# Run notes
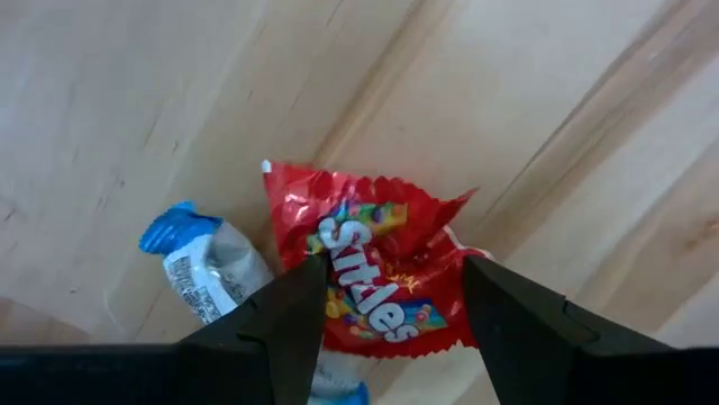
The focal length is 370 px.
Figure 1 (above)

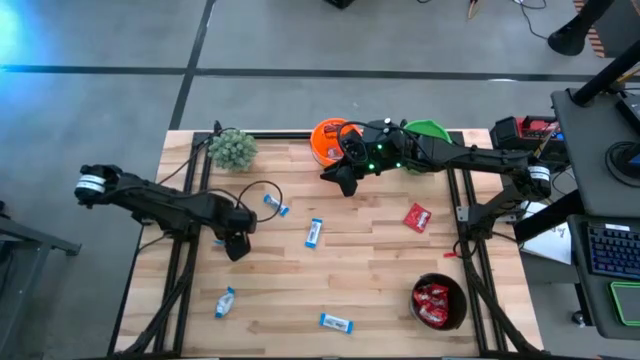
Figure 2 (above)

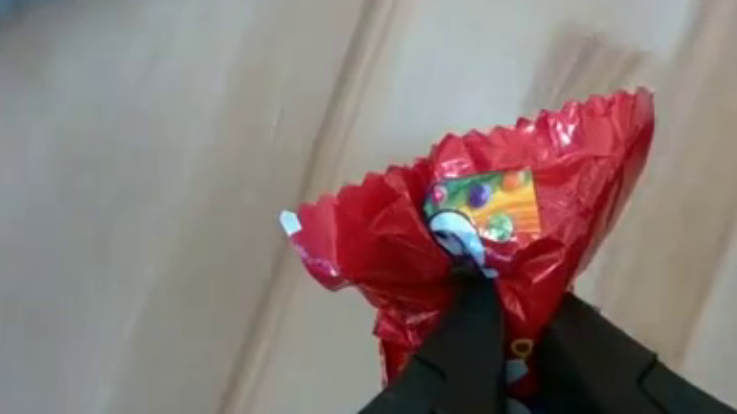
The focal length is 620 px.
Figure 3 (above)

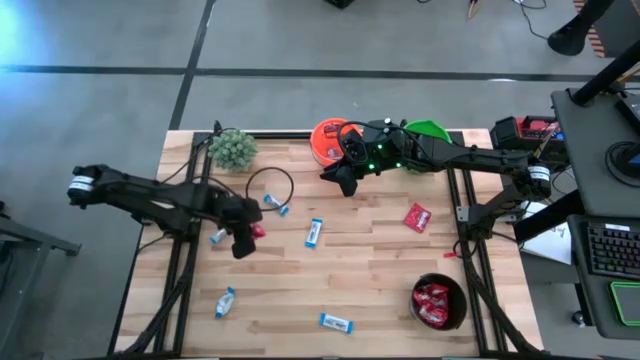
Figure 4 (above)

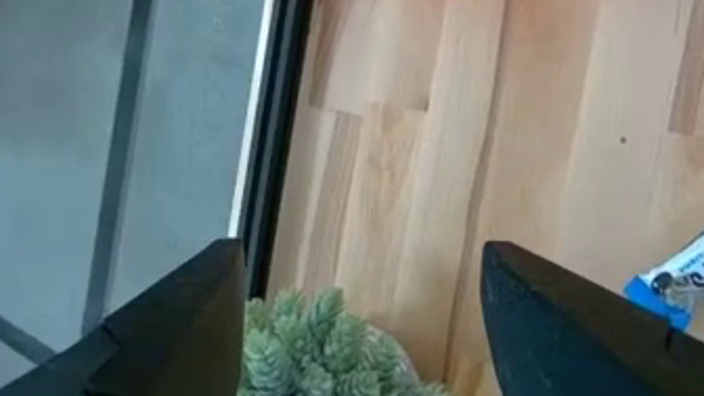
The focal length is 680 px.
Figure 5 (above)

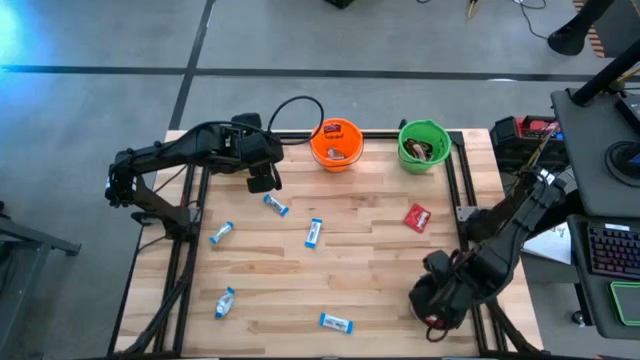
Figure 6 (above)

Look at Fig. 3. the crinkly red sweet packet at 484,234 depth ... 89 millimetres
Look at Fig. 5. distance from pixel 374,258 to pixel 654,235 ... 165 millimetres
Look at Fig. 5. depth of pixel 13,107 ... 2023 millimetres
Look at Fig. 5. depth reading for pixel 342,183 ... 453 millimetres
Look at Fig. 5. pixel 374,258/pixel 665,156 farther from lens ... pixel 374,258
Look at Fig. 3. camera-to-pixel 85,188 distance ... 192 millimetres
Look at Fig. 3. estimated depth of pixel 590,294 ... 200 millimetres
